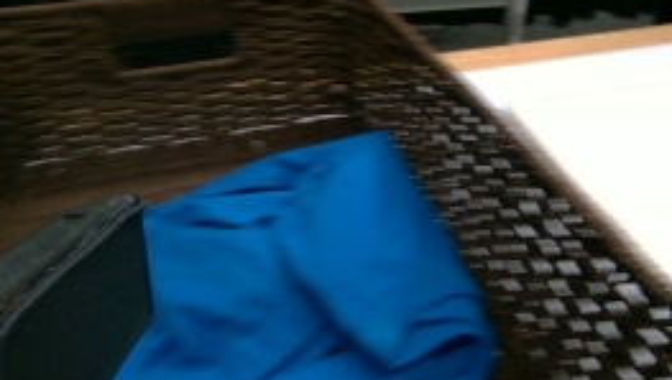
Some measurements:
Say which is nearer to the lens: the spot at pixel (42, 67) or the crumpled blue cloth at (328, 266). Reply in plain English.
=> It's the crumpled blue cloth at (328, 266).
Depth ordering question: the brown wicker basket at (532, 228) in front of the spot at pixel (111, 337) relative to the camera?
=> no
Please report the distance between the lens and the spot at pixel (542, 340). (in m) No need to be exact. Reply in plain English.
=> Maybe 0.22 meters.
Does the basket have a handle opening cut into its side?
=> Yes, it does.
Verify: the spot at pixel (571, 19) has smaller depth from the camera than the spot at pixel (83, 138).
=> no
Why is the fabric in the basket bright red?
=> It's actually blue.
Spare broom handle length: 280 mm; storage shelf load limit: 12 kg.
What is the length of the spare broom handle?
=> 280 mm
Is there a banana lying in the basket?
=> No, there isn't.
